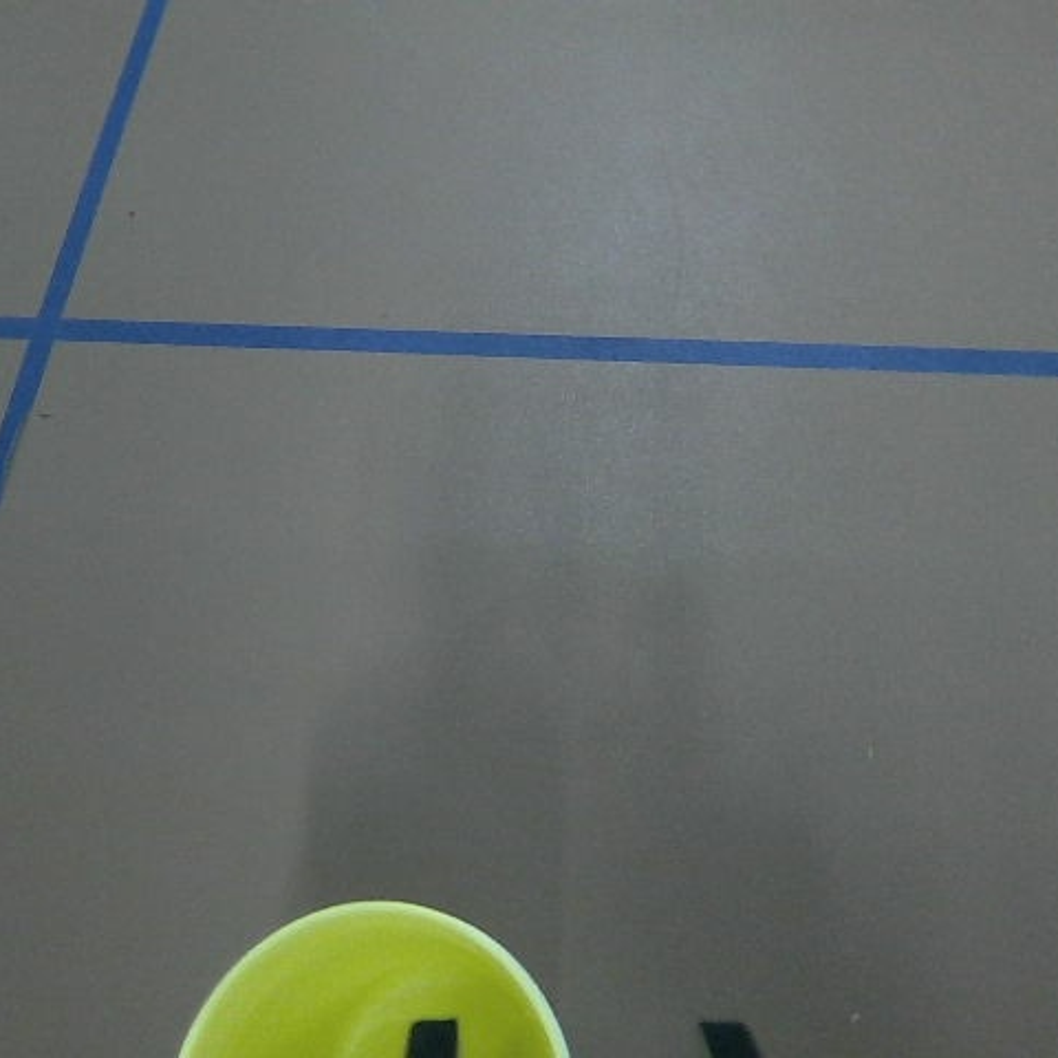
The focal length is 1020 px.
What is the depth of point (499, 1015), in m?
0.222
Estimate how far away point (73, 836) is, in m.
0.318
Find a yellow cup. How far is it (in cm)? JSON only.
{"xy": [371, 992], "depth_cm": 23.0}
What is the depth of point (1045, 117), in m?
0.397
